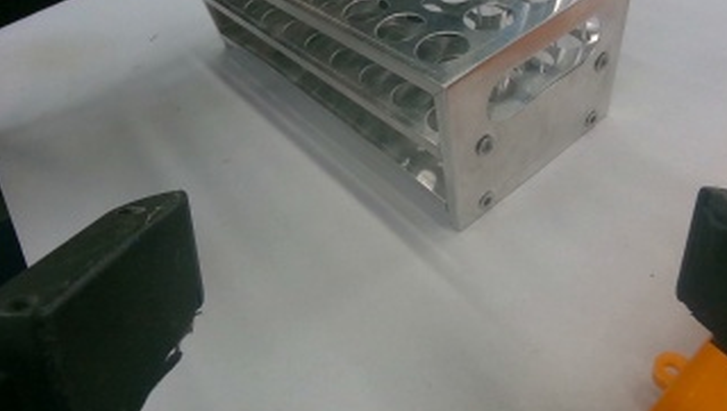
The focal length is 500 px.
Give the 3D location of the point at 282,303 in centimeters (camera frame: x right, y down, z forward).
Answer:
(-3.2, 4.0, 20.3)

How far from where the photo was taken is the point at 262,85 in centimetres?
31.5

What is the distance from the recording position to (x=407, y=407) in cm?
16.3

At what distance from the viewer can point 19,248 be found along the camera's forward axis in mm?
321

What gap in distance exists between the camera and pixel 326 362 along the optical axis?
0.18 meters

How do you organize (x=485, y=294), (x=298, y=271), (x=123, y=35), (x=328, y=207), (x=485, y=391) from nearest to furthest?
(x=485, y=391) → (x=485, y=294) → (x=298, y=271) → (x=328, y=207) → (x=123, y=35)

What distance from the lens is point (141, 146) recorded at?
0.30 metres

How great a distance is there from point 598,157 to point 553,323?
0.09m

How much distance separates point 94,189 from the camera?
11.09 inches

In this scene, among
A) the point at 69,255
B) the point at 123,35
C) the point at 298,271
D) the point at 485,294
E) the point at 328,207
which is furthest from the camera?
the point at 123,35

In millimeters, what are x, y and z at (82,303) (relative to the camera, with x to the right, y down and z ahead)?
(-34, 12, 63)

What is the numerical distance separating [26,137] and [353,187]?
0.23 meters

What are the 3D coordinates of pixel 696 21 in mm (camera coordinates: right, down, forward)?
(191, -106, 268)

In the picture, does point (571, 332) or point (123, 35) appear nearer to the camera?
point (571, 332)

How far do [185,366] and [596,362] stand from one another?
0.493ft

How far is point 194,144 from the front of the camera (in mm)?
289

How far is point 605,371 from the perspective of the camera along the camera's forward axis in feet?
0.51

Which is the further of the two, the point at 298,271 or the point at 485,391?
the point at 298,271

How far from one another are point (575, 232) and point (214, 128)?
8.16 inches

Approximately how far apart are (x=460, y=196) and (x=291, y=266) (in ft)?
0.26

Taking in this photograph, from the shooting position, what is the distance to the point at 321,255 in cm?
21.6

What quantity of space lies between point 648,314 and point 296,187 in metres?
0.16

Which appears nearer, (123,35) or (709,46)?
(709,46)
